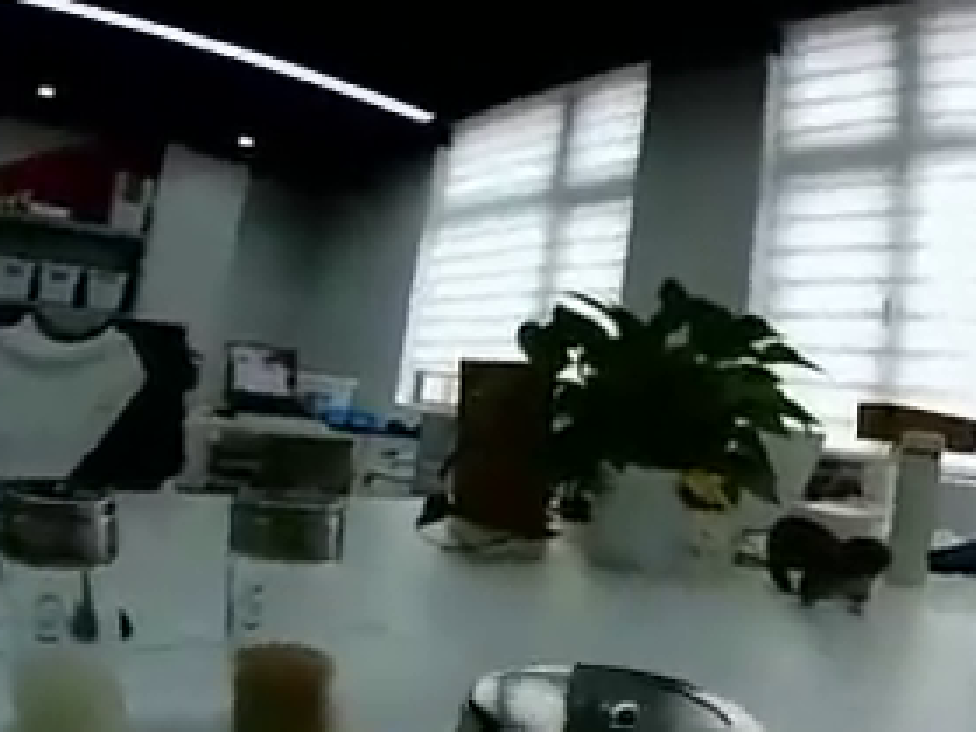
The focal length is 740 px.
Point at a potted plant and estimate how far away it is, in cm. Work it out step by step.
Pixel: (673, 404)
Edges: (656, 310), (702, 561)
Size in the image = sqrt((702 - 656)**2 + (561 - 310)**2) = 255 px
Actual size ~ 32.3 cm
Depth = focal length * actual size / size in the image = 740 * 32.3 / 255 = 93.7 cm
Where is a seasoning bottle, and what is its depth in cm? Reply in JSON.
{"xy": [54, 527], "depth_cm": 21.3}
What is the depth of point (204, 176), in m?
4.384
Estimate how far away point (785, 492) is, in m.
1.411
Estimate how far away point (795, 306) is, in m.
2.569
